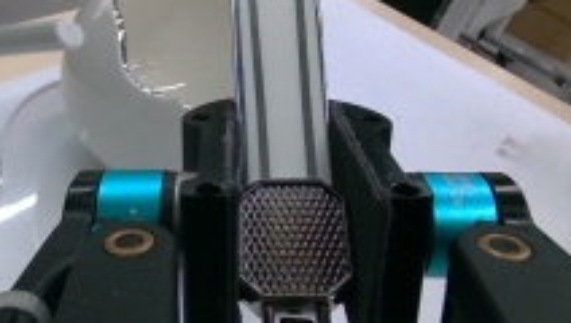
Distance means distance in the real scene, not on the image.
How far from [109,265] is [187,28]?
0.962 ft

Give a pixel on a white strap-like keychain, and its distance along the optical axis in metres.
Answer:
(278, 71), 0.091 metres

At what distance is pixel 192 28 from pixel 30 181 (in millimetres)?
128

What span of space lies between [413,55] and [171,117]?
1.486 feet

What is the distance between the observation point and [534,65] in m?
2.963

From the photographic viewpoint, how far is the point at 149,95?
0.823 ft

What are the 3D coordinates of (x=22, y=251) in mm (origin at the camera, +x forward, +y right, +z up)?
(257, -119, -41)

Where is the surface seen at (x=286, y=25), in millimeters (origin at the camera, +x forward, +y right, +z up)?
(95, 0, 22)

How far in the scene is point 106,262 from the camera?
0.212 ft

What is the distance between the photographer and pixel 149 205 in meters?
0.080

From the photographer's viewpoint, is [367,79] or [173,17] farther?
[367,79]

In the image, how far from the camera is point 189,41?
1.133ft

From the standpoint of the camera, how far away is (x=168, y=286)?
0.062 meters

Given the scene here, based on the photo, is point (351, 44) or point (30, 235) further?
point (351, 44)

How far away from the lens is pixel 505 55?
2.966 m

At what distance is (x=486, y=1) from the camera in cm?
212.4

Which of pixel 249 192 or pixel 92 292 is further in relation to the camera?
pixel 249 192
